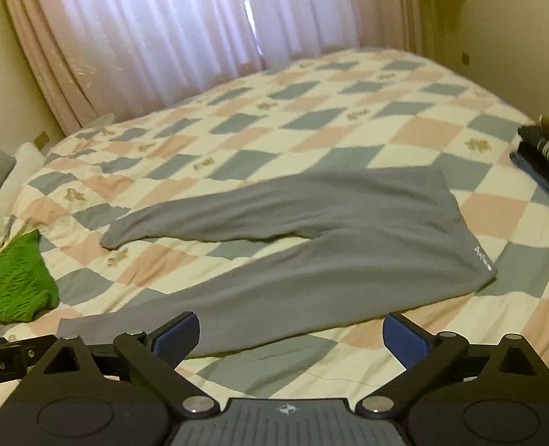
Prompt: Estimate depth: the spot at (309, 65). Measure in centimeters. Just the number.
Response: 123

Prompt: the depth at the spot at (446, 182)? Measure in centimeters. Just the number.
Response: 58

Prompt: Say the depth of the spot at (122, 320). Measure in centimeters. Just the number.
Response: 54

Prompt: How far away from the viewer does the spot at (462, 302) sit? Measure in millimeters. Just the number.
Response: 405

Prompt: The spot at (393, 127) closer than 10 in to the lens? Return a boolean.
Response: False

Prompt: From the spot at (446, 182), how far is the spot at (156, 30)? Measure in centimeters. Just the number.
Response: 182

